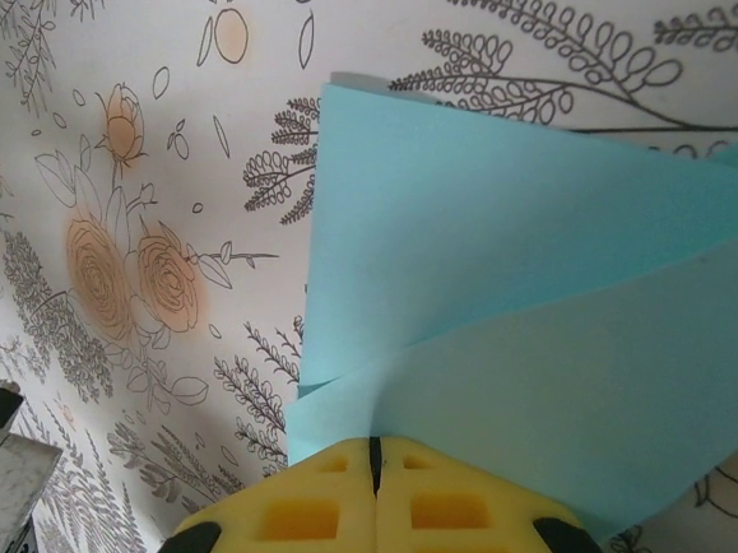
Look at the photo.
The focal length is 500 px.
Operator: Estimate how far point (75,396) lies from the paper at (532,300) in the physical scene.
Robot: 19.6 centimetres.
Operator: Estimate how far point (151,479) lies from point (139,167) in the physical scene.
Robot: 11.2 centimetres.
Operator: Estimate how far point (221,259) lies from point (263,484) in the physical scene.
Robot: 5.3 centimetres.
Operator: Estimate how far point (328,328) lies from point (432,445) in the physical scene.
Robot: 2.8 centimetres.
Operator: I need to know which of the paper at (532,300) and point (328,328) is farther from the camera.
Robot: Point (328,328).
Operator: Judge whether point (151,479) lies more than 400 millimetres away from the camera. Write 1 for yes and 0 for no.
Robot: 0
